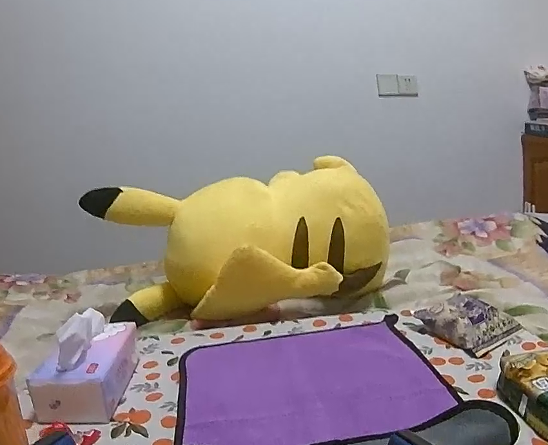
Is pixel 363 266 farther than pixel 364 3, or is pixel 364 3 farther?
pixel 364 3

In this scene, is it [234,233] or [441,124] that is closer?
[234,233]

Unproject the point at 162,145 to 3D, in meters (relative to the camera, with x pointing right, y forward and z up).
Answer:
(-0.418, 1.790, 0.303)

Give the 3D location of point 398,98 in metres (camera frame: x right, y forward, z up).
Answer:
(0.503, 1.867, 0.517)

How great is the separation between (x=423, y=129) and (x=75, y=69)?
4.553ft

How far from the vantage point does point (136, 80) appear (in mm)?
1733

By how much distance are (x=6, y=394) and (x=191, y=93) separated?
1.576 meters

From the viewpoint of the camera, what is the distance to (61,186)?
5.785 ft

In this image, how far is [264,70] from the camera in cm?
179.0

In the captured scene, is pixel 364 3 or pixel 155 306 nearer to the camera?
pixel 155 306

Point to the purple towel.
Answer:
[311,387]

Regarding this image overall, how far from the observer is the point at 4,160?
5.609 ft

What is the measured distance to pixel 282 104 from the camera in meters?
1.821

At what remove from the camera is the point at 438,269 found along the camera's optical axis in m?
0.939

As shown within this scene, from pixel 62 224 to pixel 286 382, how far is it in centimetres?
153.9

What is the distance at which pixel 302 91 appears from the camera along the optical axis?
5.977 feet

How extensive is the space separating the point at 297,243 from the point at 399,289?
0.721 feet

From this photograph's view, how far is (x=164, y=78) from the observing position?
174.7cm
